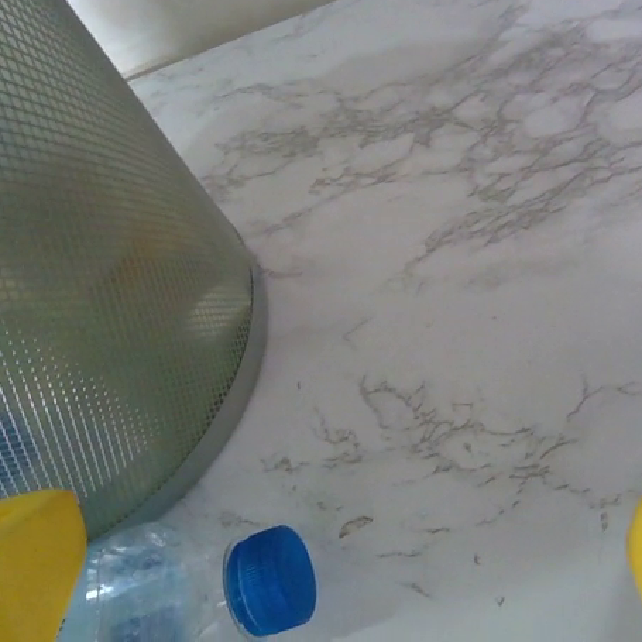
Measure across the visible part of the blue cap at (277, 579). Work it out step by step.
True size ≈ 3.1 cm
Edge pixels: (225, 597), (312, 568)
Apparent size = √((312 - 225)² + (597 - 568)²) = 92 px
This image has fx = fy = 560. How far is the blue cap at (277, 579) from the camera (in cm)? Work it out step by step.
Depth = focal length × true size / apparent size = 560 × 3.1 / 92 = 18.9 cm
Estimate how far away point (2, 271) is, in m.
0.159
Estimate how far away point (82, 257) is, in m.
0.176
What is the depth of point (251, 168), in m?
0.360
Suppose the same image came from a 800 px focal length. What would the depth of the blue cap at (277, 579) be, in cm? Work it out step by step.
Depth = focal length × true size / apparent size = 800 × 3.1 / 92 = 27.0 cm
